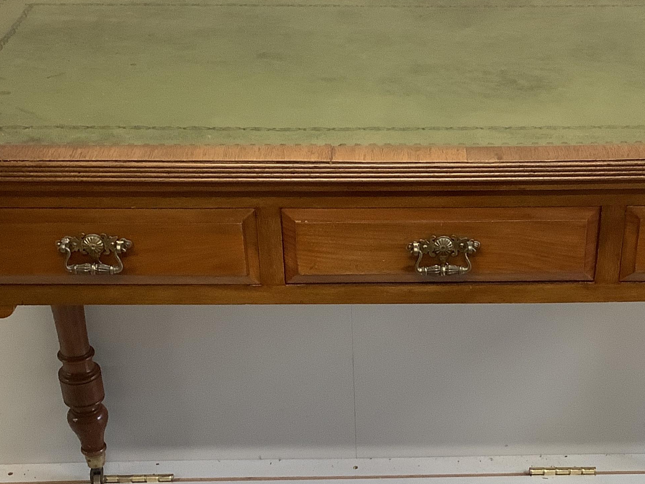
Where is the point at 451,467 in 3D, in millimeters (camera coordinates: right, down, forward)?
(298, 523, 2644)

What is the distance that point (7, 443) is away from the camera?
108 inches

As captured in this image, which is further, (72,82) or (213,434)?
(213,434)

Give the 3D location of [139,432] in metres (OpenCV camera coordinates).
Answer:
(-0.42, 0.44, 2.70)

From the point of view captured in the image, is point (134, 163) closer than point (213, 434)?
Yes

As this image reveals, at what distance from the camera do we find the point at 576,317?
252 cm

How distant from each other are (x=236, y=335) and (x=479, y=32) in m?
0.91

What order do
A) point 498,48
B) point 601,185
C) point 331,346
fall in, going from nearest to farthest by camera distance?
point 601,185 → point 498,48 → point 331,346

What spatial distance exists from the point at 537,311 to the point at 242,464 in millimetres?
778

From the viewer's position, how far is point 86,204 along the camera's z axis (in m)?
1.69

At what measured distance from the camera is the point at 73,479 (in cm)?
269

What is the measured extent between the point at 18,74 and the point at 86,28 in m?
0.22

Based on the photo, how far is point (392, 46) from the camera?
198 cm

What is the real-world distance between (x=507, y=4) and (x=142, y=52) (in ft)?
2.19

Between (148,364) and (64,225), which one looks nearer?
(64,225)

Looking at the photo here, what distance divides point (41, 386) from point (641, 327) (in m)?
1.36

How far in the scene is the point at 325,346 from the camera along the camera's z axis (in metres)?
2.57

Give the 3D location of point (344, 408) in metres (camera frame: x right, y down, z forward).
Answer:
(0.05, 0.38, 2.64)

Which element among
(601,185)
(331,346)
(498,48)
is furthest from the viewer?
(331,346)

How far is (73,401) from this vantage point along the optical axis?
2545 millimetres

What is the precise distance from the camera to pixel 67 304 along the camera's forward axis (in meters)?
1.92

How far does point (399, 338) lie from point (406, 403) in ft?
0.57

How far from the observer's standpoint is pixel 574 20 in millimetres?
2073
